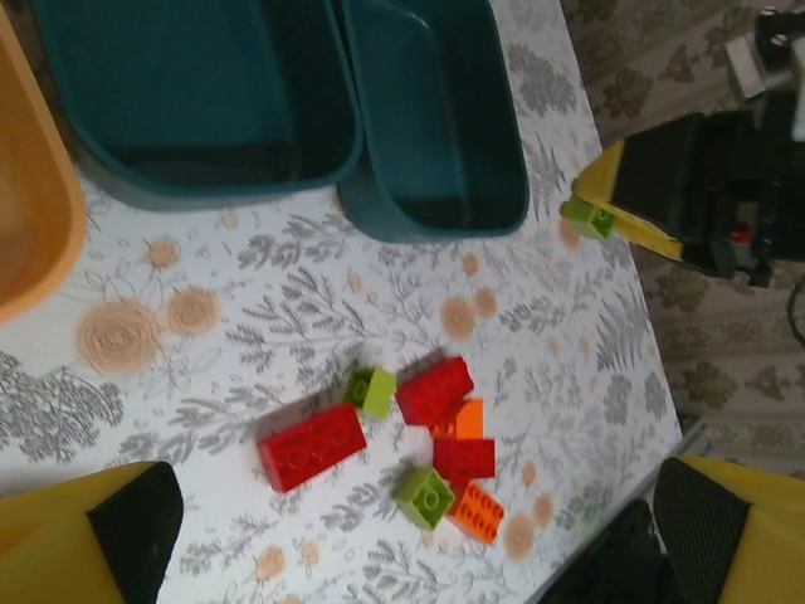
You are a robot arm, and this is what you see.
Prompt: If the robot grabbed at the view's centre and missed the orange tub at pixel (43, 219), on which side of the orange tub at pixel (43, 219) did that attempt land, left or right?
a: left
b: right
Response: b

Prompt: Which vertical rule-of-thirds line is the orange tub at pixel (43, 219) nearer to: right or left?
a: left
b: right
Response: a

